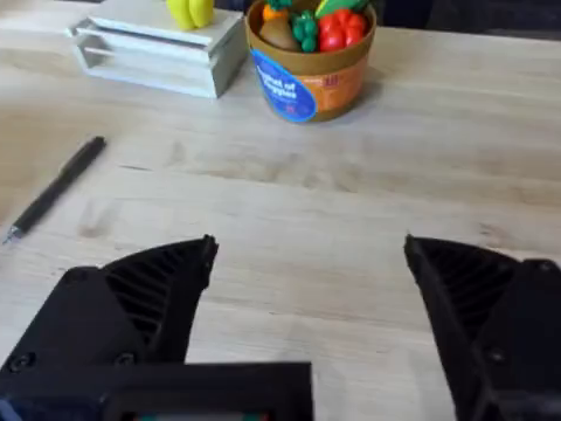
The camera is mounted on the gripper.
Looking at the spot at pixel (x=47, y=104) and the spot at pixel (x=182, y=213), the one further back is the spot at pixel (x=47, y=104).
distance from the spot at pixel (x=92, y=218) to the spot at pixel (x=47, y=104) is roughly eight inches
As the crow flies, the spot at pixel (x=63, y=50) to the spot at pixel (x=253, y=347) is nineteen inches.
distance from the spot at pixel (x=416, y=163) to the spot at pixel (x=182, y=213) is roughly ten inches
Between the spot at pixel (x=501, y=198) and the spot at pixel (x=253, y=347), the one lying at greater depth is the spot at pixel (x=501, y=198).
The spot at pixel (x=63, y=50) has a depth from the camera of twenty-three inches.
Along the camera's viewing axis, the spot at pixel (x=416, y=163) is eighteen inches out.
